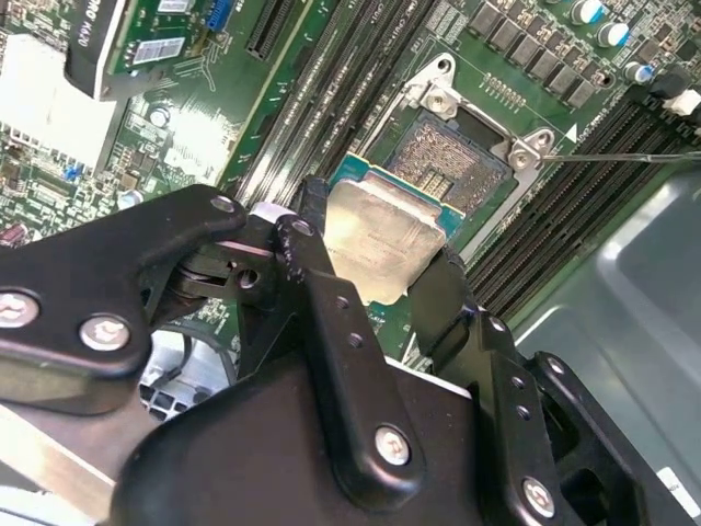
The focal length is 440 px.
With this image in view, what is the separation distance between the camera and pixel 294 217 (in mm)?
116

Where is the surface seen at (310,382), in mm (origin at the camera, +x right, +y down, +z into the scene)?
(-6, 21, 73)

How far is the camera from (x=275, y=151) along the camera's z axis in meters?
0.194

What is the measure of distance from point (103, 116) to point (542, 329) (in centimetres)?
23.4

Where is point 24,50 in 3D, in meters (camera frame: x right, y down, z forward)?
(-0.130, -0.084, 0.172)

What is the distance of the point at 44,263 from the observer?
64mm

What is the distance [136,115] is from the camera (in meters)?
0.191

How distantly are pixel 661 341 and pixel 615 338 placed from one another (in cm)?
2.0

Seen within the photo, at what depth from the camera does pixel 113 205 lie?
8.36 inches

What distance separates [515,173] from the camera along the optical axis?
0.199 m

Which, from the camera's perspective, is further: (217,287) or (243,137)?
(243,137)

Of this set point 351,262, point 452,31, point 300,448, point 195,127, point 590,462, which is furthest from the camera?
point 195,127

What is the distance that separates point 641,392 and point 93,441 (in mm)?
186

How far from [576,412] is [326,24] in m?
0.158

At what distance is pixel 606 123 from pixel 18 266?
211 mm

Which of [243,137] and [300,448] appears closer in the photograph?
[300,448]

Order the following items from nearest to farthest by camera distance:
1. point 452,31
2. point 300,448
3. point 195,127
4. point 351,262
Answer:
point 300,448
point 351,262
point 452,31
point 195,127

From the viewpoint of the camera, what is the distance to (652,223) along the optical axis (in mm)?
204

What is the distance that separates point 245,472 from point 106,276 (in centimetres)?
3.7

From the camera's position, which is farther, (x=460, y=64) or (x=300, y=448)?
(x=460, y=64)

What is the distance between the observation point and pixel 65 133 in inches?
7.37

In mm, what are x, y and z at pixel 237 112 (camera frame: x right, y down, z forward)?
(-49, -65, 189)

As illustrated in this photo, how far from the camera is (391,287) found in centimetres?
15.6
